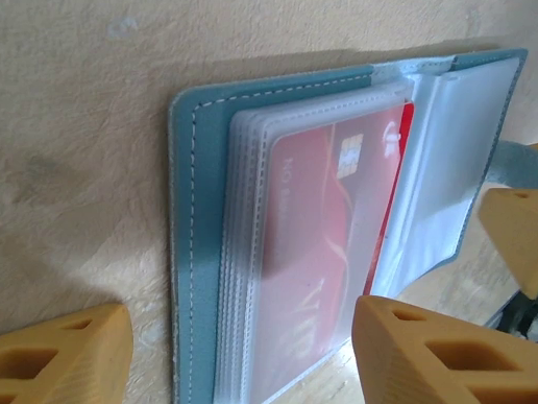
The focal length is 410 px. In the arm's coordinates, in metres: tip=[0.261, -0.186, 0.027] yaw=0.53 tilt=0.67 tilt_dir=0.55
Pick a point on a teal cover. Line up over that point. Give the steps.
Teal cover: at (193, 233)
Spot straight below the gripper: (222, 300)
Gap right in the picture ≈ -0.004 m
Gap up in the picture ≈ 0.020 m
Picture right, in the arm's axes = (cos(yaw), sin(yaw)) = (cos(0.53), sin(0.53)) = (0.863, 0.506)
Picture up, in the arm's axes = (-sin(yaw), cos(yaw)) = (-0.506, 0.863)
Move = gap right × picture right + gap up × picture up = -0.004 × (0.863, 0.506) + 0.020 × (-0.506, 0.863) = (-0.014, 0.015) m
Goal = tip + move = (0.261, -0.186) + (-0.014, 0.015) = (0.247, -0.171) m
Length of the move = √((-0.014)² + 0.015²) = 0.021 m
Lined up already (within 0.02 m)? 0.021 ≥ 0.02, so no
